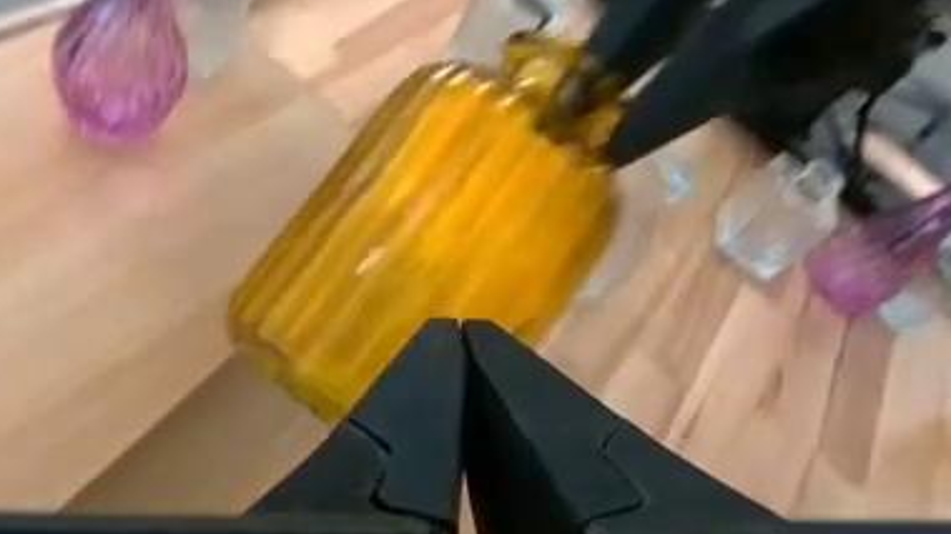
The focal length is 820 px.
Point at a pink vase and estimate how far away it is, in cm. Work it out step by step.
Location: (121, 26)
Edge pixels: (65, 20), (180, 26)
Size in the image = √((180 − 65)² + (26 − 20)²) = 115 px
Real size ≈ 4.9 cm
Distance from the camera = focal length × real size ÷ size in the image = 820 × 4.9 ÷ 115 = 34.9 cm
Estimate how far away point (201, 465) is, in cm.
36.6
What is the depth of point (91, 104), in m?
0.362
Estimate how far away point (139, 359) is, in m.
0.335
